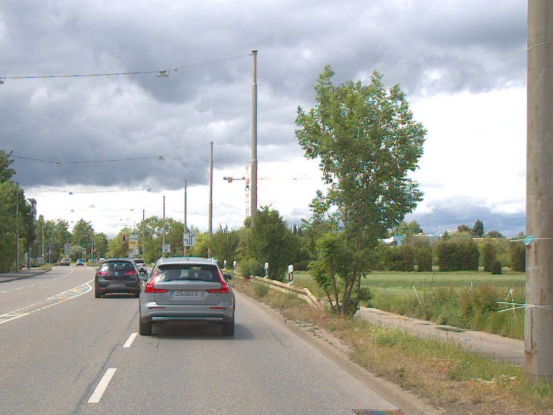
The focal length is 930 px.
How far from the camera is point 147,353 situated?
48.8 ft

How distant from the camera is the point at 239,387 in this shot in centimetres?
1117

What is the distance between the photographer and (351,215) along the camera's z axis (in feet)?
61.8

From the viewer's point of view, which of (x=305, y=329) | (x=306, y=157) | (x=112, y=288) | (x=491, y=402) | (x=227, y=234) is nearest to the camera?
(x=491, y=402)

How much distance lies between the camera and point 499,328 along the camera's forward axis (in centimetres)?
2972

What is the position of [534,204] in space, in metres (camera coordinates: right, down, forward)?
(2.51, -0.02, 9.32)

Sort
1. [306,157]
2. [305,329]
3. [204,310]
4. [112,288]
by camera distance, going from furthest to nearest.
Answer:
[112,288], [306,157], [305,329], [204,310]

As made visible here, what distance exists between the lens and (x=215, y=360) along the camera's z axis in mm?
14030

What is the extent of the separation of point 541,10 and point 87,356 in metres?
8.39

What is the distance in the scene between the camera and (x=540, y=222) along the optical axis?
9247mm

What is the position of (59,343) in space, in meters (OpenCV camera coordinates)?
(-3.89, 2.32, 16.37)

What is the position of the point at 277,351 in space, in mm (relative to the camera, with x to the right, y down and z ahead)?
(19, 2283, 15373)

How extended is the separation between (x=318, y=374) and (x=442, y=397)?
355cm

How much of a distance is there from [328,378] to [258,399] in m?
2.05

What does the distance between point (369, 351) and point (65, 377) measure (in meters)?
4.26

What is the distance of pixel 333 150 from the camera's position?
18.5 meters

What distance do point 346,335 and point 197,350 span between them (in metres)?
2.56

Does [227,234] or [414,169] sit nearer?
[414,169]

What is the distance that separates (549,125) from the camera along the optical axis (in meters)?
9.28

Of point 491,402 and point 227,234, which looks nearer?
point 491,402

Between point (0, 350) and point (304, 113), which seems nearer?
point (0, 350)

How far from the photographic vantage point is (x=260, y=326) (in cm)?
2073

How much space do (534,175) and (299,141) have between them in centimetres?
1087
